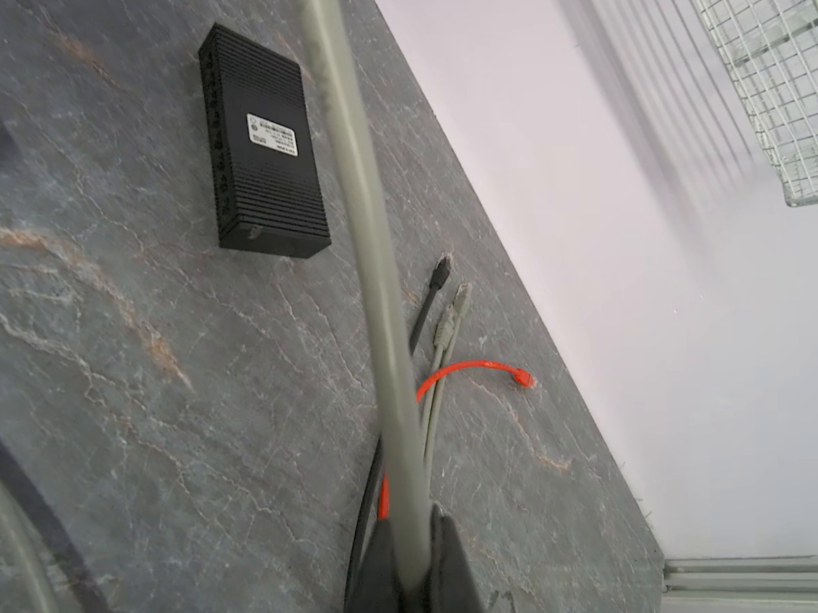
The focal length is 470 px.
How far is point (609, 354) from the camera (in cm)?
58.4
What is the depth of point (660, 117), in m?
0.479
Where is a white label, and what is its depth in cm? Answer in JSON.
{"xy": [270, 134], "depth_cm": 30.8}
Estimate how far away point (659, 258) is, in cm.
52.2
